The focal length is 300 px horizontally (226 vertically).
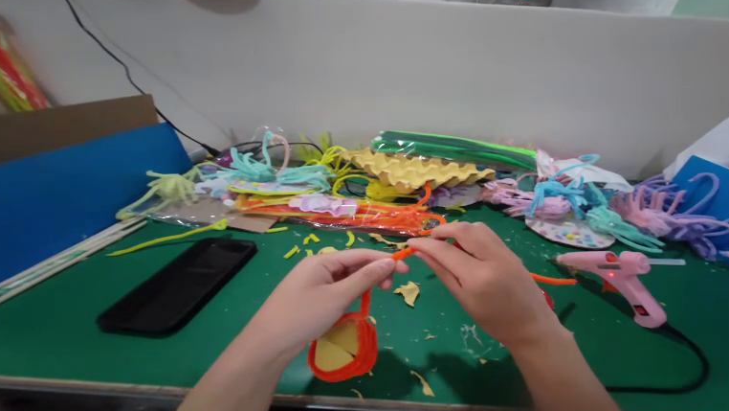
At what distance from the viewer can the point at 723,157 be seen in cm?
41.3

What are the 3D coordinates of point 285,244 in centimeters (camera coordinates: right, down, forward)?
(-11.2, 7.6, 46.3)

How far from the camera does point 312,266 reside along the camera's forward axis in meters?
0.21

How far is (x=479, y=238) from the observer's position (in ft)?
0.61

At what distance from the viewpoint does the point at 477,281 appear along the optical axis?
17.4 centimetres

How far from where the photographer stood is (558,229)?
454 millimetres

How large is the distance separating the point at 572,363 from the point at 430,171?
40.9 cm

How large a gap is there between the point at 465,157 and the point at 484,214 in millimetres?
146

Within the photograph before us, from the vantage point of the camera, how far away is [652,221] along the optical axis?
0.41 meters

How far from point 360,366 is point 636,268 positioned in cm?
30.6

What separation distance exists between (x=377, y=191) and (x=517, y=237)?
0.26 metres

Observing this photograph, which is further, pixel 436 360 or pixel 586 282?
pixel 586 282

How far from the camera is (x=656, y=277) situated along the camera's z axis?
361 millimetres

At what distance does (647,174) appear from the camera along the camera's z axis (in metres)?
0.65

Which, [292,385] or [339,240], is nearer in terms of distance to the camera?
[292,385]

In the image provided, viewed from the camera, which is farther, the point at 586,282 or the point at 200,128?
the point at 200,128

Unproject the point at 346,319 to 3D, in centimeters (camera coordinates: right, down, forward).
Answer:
(-1.3, 11.8, 24.0)

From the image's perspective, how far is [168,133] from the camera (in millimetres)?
603

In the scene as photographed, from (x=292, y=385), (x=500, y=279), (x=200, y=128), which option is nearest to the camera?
(x=500, y=279)

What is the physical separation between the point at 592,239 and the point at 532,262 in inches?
5.22

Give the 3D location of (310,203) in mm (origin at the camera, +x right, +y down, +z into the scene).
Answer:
(-83, -4, 505)

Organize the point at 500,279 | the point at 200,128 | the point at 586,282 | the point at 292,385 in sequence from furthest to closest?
the point at 200,128
the point at 586,282
the point at 292,385
the point at 500,279

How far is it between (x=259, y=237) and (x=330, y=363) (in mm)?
302
